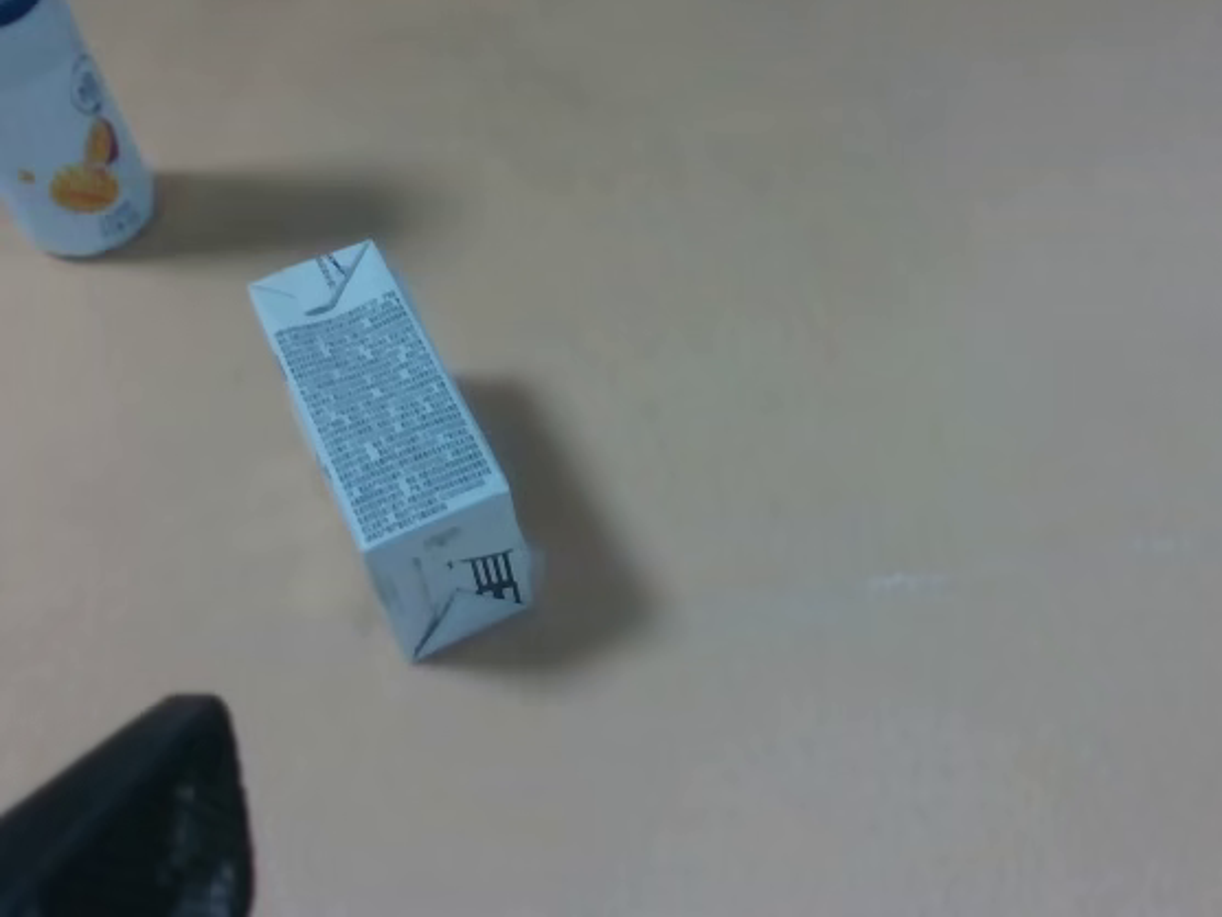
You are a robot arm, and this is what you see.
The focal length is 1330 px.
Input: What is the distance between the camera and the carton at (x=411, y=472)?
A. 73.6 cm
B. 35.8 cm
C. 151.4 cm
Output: B.
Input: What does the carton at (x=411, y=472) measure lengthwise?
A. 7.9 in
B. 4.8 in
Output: B.
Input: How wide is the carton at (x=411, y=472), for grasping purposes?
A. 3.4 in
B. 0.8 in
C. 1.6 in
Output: C.
